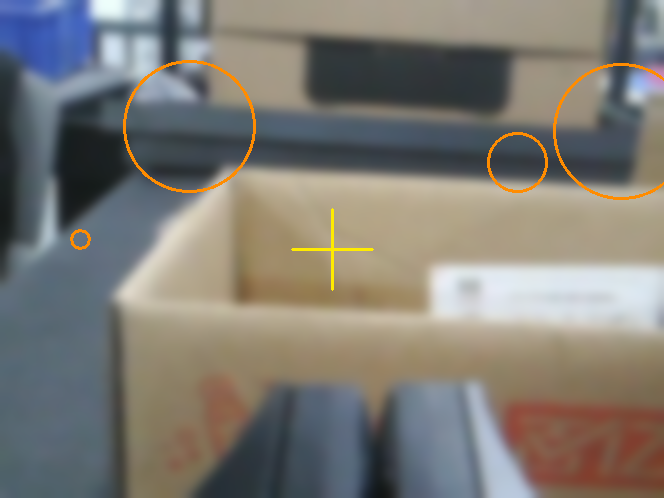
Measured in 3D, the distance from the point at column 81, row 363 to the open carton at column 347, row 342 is 34 cm.
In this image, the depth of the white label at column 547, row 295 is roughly 35 cm.
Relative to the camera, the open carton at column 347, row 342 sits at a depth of 23 cm.
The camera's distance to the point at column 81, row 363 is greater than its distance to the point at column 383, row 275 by 15 cm.
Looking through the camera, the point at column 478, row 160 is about 98 cm away.
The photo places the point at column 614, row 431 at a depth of 23 cm.
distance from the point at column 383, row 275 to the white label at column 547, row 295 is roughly 7 cm
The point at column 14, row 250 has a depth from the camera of 121 cm.
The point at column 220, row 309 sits 23 cm from the camera.
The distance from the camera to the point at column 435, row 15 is 95 cm.
